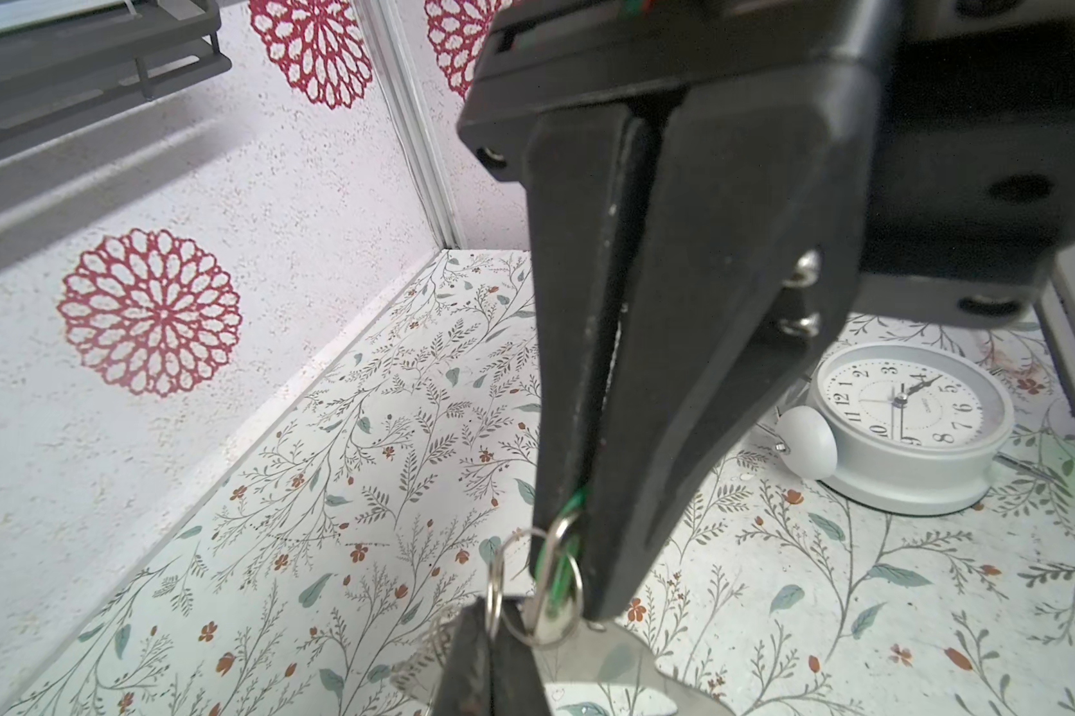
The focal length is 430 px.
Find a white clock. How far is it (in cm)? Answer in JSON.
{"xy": [899, 431], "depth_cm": 28.2}
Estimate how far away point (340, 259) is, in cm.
65.5
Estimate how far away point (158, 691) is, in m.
0.349
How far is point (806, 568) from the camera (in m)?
0.286
